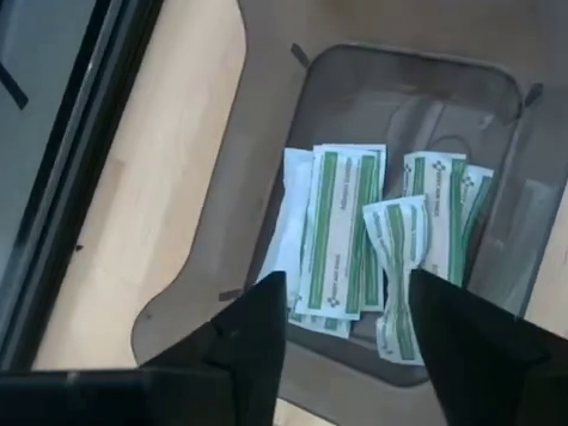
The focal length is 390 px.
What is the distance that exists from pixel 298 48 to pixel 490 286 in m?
0.162

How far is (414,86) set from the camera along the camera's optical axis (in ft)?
0.669

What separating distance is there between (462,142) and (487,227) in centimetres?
4.5

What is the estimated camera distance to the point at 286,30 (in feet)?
0.649

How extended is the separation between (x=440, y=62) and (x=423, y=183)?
0.066 m

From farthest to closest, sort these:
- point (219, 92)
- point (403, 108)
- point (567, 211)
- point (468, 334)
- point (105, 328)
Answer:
point (105, 328) → point (219, 92) → point (403, 108) → point (567, 211) → point (468, 334)

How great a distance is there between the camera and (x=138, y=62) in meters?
0.278

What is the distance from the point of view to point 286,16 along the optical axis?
0.191 m

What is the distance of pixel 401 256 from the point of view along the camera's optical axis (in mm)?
188

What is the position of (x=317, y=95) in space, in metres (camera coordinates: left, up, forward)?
(-0.020, 0.069, 0.225)

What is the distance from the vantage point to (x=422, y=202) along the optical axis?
186 millimetres

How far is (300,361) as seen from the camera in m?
0.219

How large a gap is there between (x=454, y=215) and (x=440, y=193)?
13 mm

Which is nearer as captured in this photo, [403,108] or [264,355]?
[264,355]

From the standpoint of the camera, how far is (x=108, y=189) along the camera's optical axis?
283 mm

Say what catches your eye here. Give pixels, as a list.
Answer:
- smoky clear bin (545, 236)

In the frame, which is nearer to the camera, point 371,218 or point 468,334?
point 468,334

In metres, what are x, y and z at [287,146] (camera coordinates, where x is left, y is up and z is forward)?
(-0.003, 0.039, 0.227)
